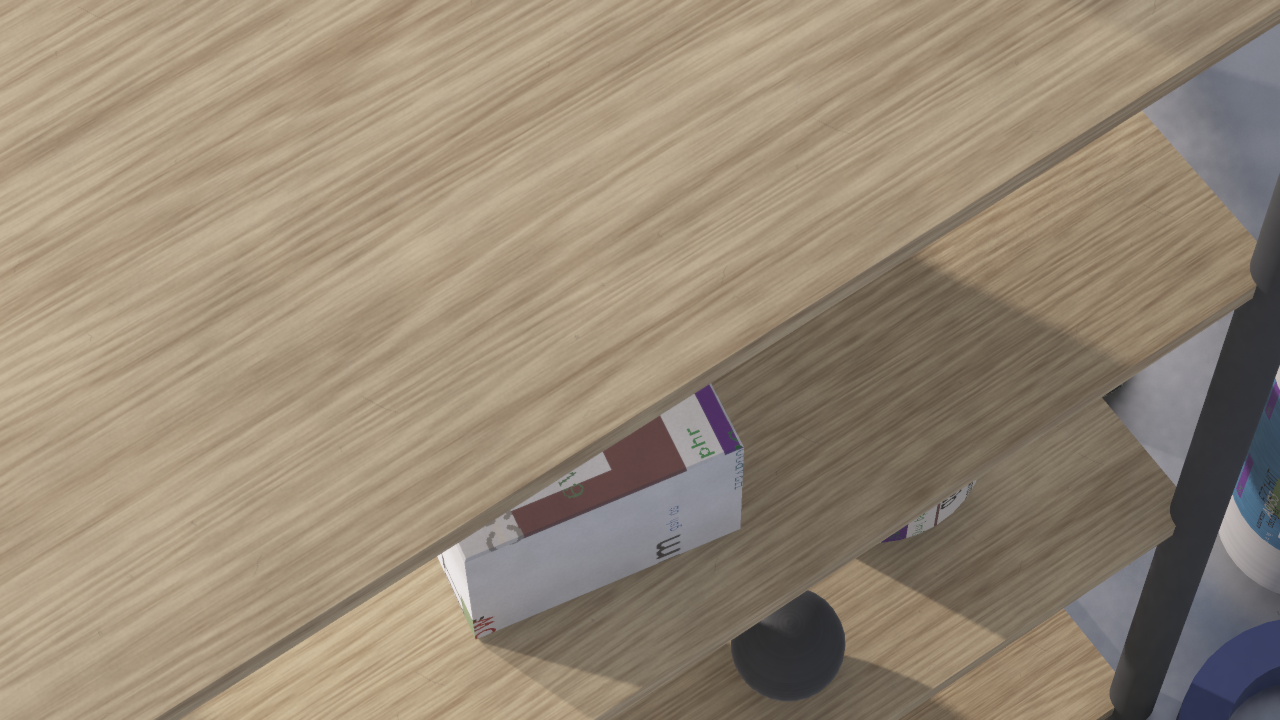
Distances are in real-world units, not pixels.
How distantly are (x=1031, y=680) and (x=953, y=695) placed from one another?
0.108 ft

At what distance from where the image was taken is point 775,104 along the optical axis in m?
0.861

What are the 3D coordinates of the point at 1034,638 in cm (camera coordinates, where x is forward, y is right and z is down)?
(140.0, 16.3, 11.5)

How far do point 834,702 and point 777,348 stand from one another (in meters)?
0.195

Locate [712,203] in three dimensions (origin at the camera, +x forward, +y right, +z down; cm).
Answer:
(84.8, 1.8, -3.9)

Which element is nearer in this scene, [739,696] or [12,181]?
[12,181]

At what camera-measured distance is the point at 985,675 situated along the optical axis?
1.393 m

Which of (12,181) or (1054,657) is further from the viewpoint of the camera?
(1054,657)

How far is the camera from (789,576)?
1.007 metres

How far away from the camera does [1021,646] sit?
4.589ft

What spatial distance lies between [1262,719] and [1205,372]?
0.521 ft

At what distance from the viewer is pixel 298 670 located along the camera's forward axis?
0.996 meters

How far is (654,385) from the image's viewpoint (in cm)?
82.6

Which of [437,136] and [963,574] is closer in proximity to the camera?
[437,136]

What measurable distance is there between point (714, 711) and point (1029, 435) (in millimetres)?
210

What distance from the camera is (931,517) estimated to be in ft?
3.945

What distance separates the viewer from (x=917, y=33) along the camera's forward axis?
870 millimetres

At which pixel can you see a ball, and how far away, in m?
[792, 650], 1.158 m
